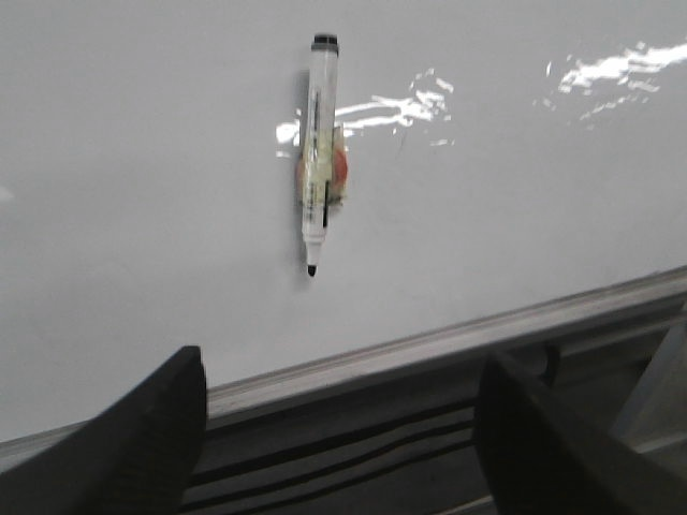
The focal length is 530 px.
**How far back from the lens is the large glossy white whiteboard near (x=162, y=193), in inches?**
The depth is 12.2 inches.

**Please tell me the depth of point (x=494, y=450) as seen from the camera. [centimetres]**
Approximately 10.3 centimetres.

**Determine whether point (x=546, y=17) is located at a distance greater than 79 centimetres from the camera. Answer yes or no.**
no

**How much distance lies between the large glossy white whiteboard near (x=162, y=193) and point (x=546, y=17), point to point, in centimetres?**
That's roughly 25.6 centimetres.

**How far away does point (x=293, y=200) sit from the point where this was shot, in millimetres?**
Roughly 320 millimetres.

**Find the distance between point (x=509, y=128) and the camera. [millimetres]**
335 millimetres from the camera.

